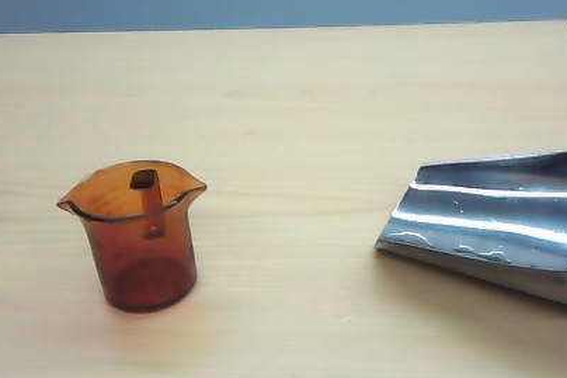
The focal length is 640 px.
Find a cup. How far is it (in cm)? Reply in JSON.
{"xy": [139, 235], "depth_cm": 30.5}
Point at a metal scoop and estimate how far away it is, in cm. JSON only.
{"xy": [559, 225], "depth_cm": 34.7}
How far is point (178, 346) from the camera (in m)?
0.310
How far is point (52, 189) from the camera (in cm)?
44.5
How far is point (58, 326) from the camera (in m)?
0.325
